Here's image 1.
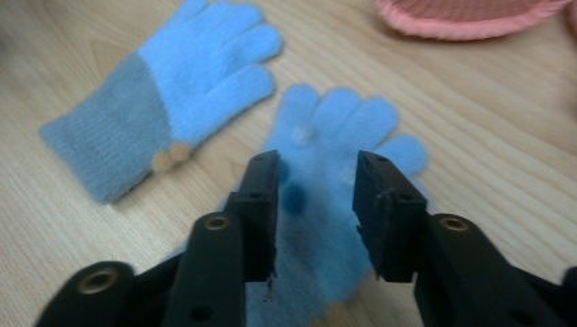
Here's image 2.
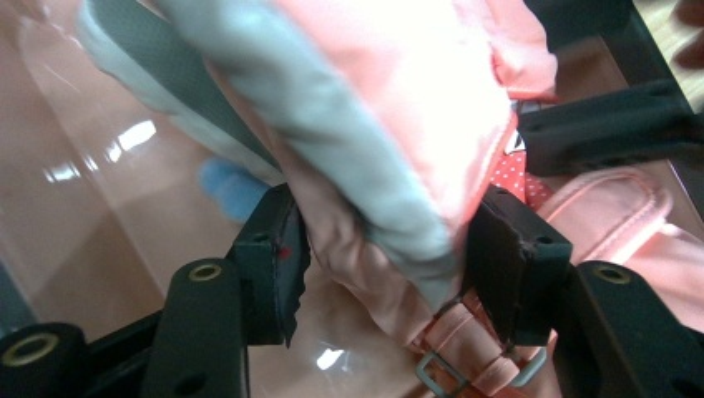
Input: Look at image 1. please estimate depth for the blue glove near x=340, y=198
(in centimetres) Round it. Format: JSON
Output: {"estimate_cm": 11}
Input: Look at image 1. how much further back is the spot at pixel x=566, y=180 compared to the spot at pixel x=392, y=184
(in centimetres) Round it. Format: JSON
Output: {"estimate_cm": 6}
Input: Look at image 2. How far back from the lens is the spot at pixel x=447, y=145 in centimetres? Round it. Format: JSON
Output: {"estimate_cm": 8}
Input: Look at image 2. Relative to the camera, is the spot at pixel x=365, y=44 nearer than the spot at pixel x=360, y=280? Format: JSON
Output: {"estimate": true}
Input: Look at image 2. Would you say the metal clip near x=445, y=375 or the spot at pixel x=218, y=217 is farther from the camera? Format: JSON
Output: {"estimate": "spot at pixel x=218, y=217"}
